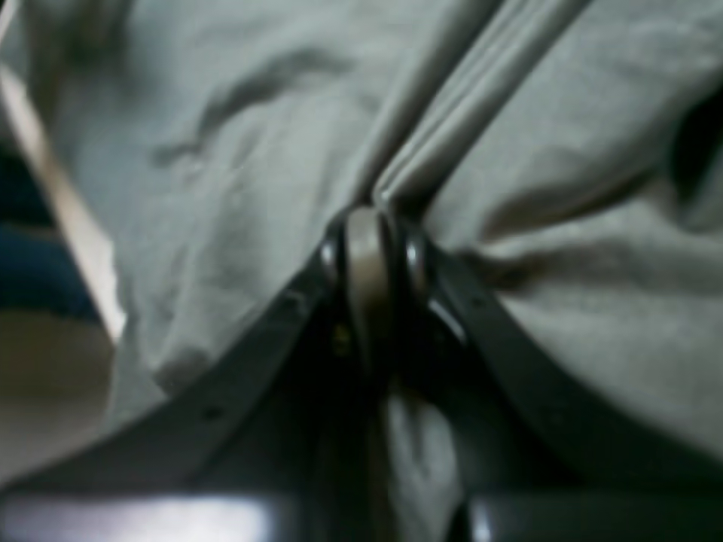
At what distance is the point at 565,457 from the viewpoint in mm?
47

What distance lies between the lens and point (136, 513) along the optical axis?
0.039m

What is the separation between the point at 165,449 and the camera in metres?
0.052

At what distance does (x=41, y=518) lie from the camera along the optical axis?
3.9 cm

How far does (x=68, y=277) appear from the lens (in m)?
0.861

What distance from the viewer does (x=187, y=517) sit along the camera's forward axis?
0.125 ft

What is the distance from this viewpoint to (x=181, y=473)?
0.158 ft

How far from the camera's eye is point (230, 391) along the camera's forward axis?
0.063 metres

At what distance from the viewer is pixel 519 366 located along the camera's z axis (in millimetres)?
65
